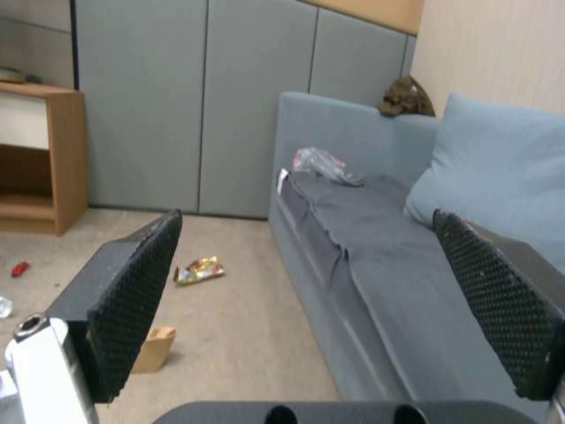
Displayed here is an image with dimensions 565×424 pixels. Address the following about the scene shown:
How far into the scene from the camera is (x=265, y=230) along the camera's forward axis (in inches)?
58.84

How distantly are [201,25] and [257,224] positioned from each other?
78.0cm

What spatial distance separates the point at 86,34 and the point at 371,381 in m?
1.51

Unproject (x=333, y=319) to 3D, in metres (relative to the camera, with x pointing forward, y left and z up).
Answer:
(0.769, -0.134, -0.218)

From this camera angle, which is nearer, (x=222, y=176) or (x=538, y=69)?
(x=538, y=69)

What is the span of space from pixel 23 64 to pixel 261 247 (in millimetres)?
1196

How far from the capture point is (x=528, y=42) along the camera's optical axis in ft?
3.43

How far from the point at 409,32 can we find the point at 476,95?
50.4 centimetres

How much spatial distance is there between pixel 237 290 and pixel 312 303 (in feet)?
0.92

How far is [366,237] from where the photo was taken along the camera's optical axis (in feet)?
2.53

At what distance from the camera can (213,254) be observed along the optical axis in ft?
3.97

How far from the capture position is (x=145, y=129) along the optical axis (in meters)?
1.41

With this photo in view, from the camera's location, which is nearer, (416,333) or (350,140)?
(416,333)

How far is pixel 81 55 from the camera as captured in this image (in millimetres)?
1273

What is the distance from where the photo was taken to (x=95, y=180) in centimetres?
142.6

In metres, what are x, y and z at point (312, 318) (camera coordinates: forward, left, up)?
(0.925, -0.093, -0.261)

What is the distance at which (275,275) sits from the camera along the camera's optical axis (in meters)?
1.16

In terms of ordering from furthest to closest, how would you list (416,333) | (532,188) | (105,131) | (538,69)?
(105,131) > (538,69) > (532,188) > (416,333)

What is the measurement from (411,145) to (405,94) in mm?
224

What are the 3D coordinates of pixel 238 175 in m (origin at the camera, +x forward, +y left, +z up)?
(1.560, 0.243, 0.144)

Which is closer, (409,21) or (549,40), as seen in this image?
(549,40)

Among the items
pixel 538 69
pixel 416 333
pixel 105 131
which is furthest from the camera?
pixel 105 131

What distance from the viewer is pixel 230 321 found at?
886 mm
